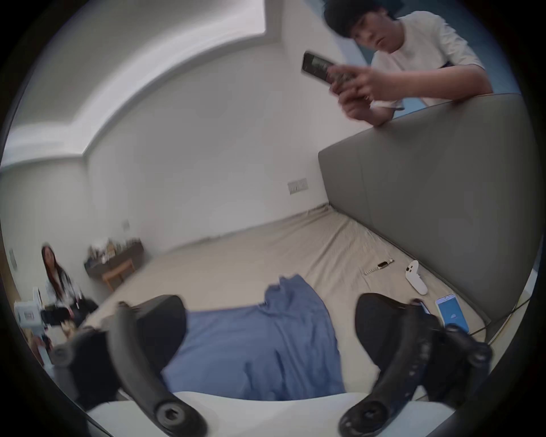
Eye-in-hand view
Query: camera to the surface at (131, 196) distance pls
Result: The surface at (131, 196) sits about 1.47 m away.
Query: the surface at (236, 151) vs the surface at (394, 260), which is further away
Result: The surface at (236, 151), it's more distant.
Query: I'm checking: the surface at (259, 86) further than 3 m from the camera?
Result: nope
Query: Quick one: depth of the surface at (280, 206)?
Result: 1.49 m from the camera.
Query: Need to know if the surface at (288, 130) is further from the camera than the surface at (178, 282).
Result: yep
